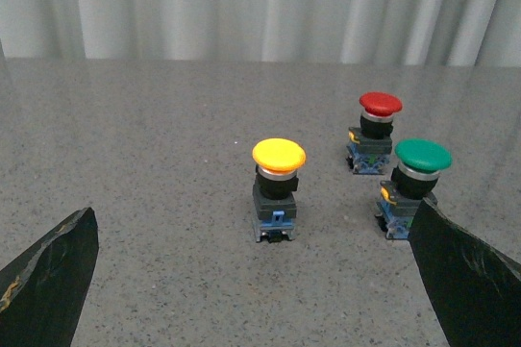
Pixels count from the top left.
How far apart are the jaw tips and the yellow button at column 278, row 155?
It measures 7.1 inches.
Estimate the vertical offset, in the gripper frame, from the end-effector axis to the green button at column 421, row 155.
Shift 3.2 inches down.
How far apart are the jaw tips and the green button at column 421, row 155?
It measures 9.0 inches.
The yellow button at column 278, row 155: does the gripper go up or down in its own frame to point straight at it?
Shift down.
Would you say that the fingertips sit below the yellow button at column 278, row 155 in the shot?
Yes.
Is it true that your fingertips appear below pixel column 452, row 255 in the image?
No.
